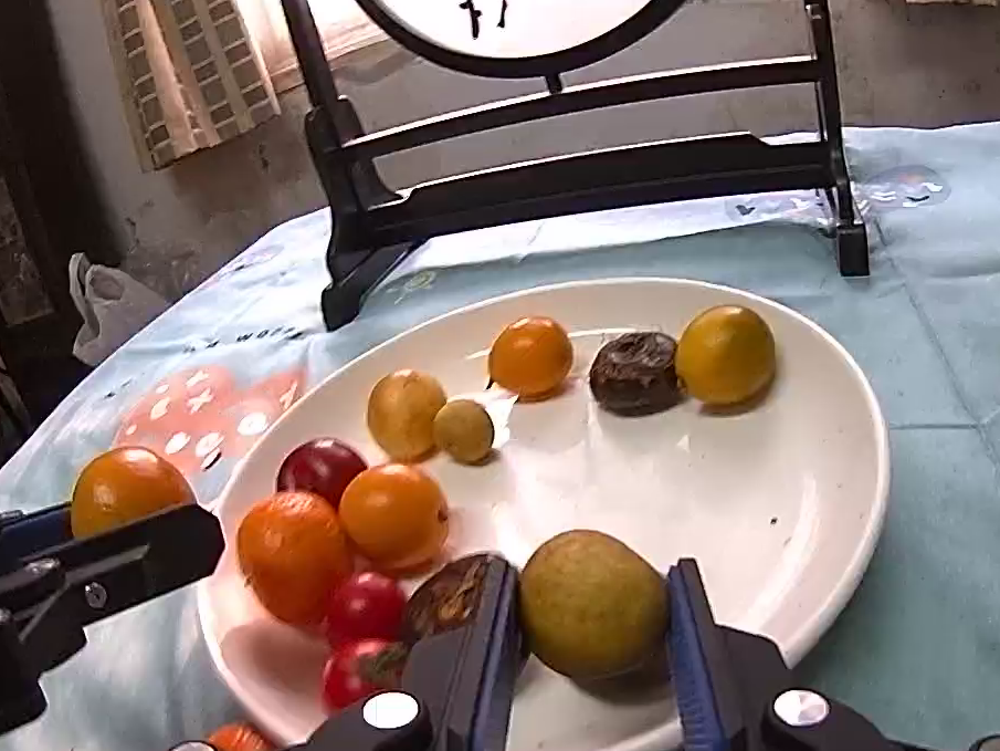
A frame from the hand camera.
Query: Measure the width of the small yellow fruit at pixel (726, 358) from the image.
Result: 40 millimetres
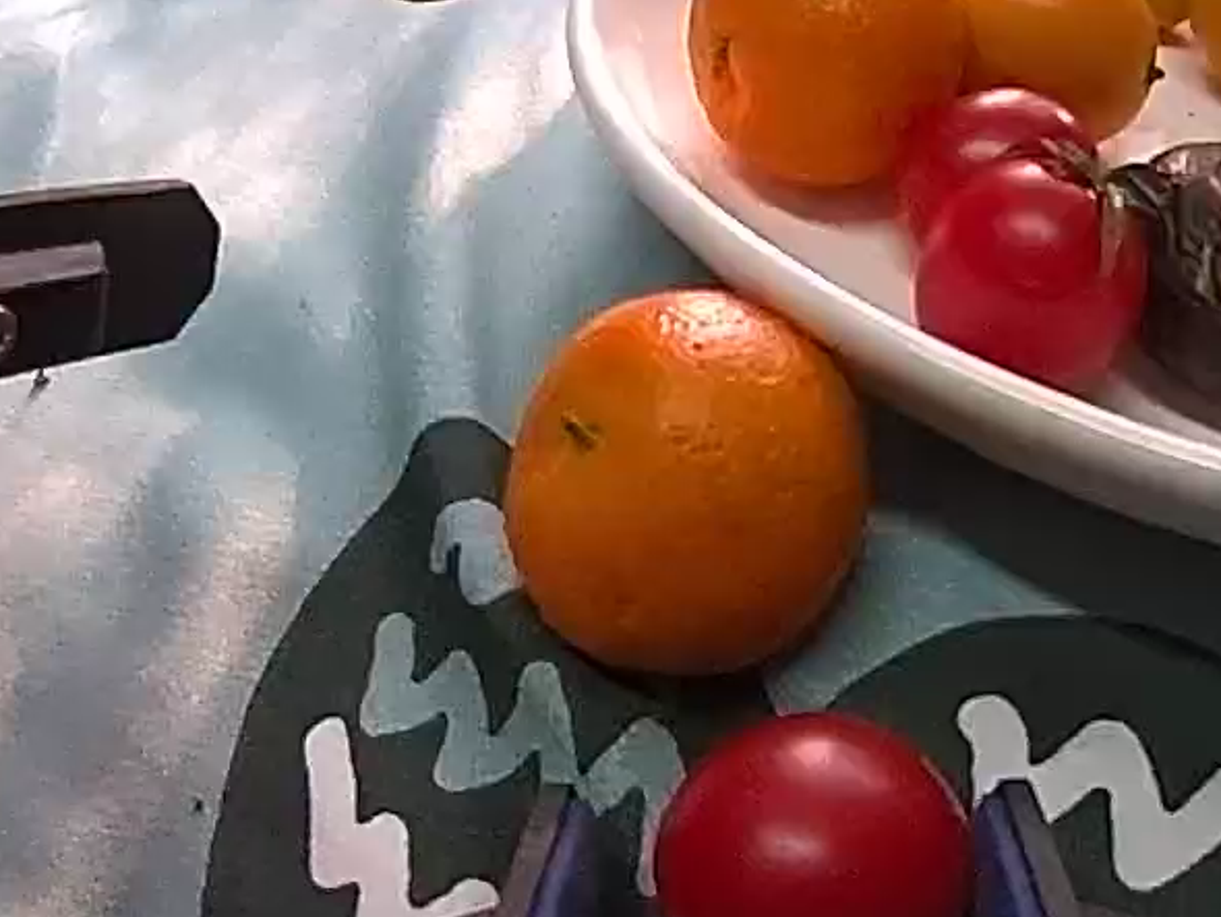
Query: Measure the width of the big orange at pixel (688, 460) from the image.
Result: 41 millimetres
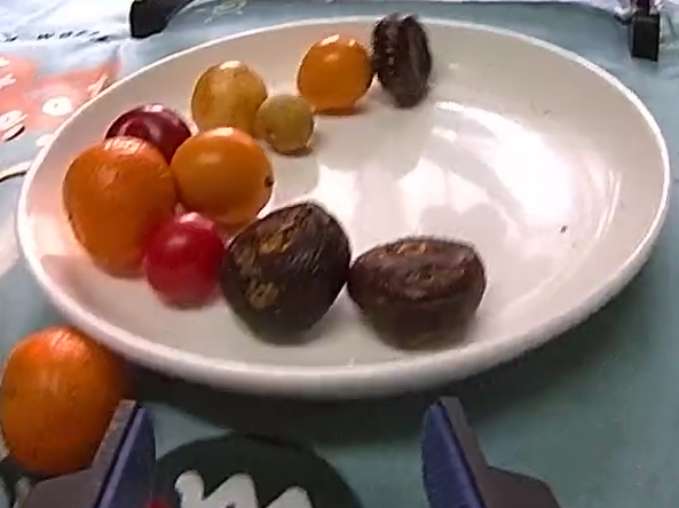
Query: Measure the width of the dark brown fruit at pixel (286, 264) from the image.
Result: 42 millimetres
